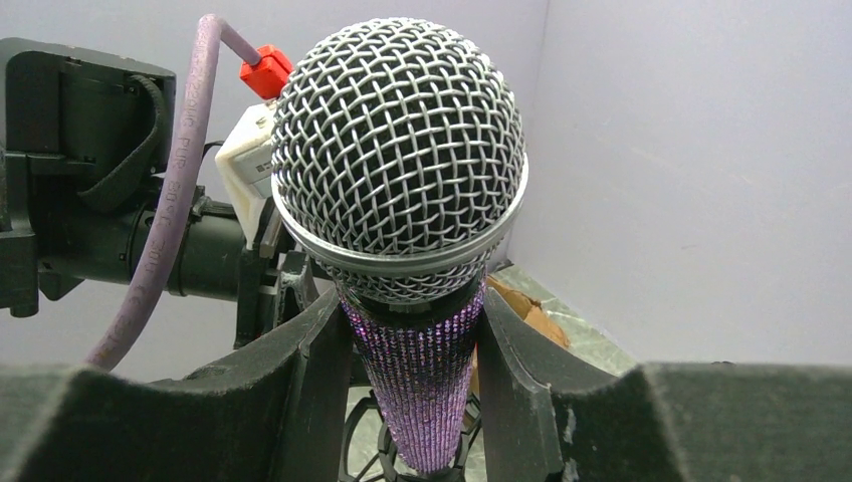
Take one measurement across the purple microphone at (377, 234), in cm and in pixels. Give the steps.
Real span ~ 4.3 cm
Opposite edges: (279, 209), (486, 263)
Apparent span = sqrt((486 - 279)**2 + (263 - 209)**2) = 214 px
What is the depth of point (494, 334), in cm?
10.2
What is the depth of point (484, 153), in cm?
7.7
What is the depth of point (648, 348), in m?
0.671
